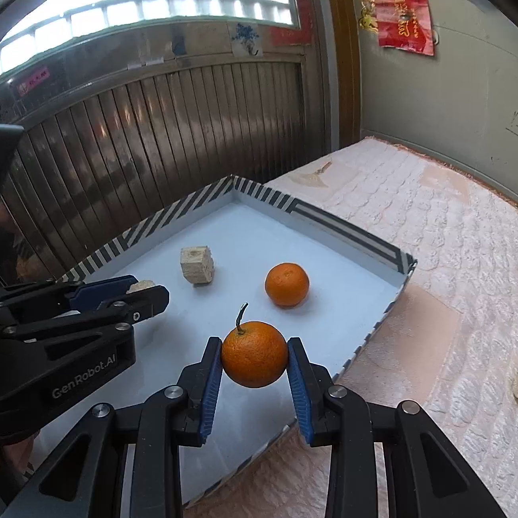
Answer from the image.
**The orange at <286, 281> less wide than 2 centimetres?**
No

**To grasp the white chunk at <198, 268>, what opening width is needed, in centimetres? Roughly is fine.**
About 3 centimetres across.

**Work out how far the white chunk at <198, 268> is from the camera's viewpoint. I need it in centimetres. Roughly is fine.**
I'd say 19 centimetres.

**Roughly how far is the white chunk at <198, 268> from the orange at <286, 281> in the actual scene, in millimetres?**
About 71 millimetres, straight-line.

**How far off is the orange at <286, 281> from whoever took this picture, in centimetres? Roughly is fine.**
Estimated at 17 centimetres.

